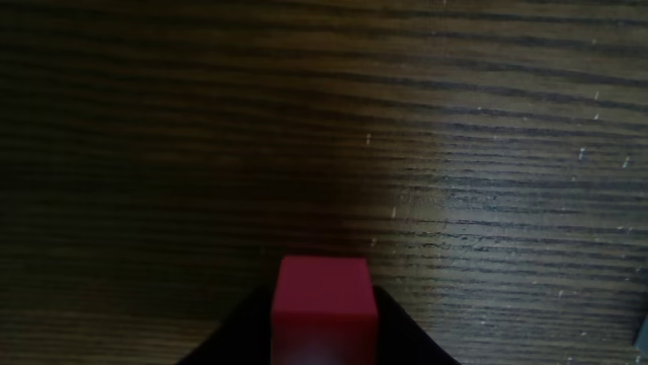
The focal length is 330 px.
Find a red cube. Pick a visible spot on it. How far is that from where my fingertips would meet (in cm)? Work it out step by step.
Where the fingertips would meet: at (317, 305), depth ~ 9.6 cm
Red cube: at (325, 312), depth ~ 7.8 cm
Ahead = object depth - fingertip depth = 7.8 - 9.6 = -1.8 cm
Right of the fingertips ~ 0.2 cm
Down from the fingertips ~ -0.5 cm
Distance = sqrt(ahead**2 + right**2 + down**2) = sqrt((-1.8)**2 + 0.2**2 + (-0.5)**2) = 1.9 cm
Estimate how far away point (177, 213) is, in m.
0.100
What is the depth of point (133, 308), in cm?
10.9
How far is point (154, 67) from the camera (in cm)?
9.0
